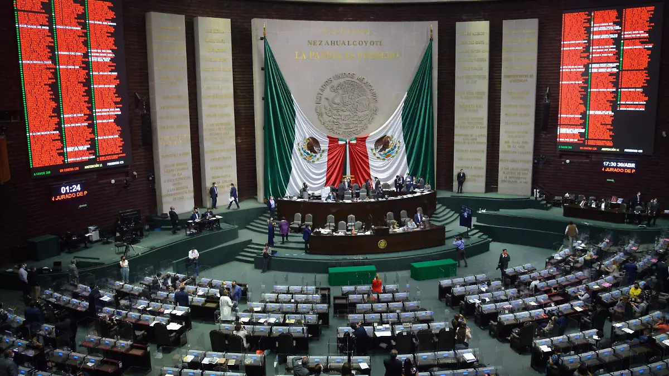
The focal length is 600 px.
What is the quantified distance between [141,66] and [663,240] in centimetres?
2189

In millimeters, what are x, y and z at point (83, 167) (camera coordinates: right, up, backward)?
(-9713, 798, -23031)

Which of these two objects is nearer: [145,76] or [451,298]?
[451,298]

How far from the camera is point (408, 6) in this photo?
30078 millimetres

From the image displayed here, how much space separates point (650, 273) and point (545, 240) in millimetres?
5911

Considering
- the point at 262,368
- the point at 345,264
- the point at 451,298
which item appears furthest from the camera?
the point at 345,264

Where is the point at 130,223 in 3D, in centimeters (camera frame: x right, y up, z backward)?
(-842, -145, -2461)

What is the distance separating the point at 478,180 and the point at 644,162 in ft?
24.9

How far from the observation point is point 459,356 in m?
14.2

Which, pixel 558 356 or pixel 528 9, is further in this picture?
pixel 528 9

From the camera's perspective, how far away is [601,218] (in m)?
25.7

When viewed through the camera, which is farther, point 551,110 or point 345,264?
point 551,110

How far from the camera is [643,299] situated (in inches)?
687

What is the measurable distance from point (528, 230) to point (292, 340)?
566 inches

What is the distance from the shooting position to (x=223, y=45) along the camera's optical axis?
27.5 m

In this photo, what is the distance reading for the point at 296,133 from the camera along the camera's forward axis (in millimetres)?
29016

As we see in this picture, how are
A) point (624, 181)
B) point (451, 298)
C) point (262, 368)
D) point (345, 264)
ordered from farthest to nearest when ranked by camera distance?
point (624, 181)
point (345, 264)
point (451, 298)
point (262, 368)

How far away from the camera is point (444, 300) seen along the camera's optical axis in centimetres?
1977

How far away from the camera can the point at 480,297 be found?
18203 mm

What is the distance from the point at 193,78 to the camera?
27.2 m

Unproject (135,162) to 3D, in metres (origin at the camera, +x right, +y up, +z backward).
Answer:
(-8.47, 1.07, -25.38)

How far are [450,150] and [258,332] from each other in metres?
18.1

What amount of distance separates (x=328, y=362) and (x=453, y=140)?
1921cm
